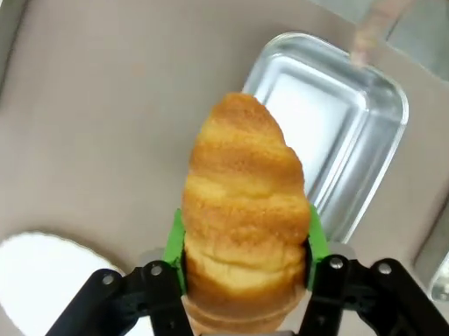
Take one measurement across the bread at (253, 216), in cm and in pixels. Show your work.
Physical span: about 5.0 cm
Edges: (180, 210), (310, 222)
Span in pixels = sqrt((310 - 180)^2 + (222 - 210)^2) = 131 px
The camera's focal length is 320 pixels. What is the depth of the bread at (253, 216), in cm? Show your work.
Depth = focal length * physical span / span in pixels = 320 * 5.0 / 131 = 12.2 cm
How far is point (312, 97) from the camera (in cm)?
26.8
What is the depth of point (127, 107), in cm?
26.7
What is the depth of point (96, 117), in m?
0.267
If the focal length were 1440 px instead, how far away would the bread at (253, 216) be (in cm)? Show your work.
Depth = focal length * physical span / span in pixels = 1440 * 5.0 / 131 = 55.0 cm
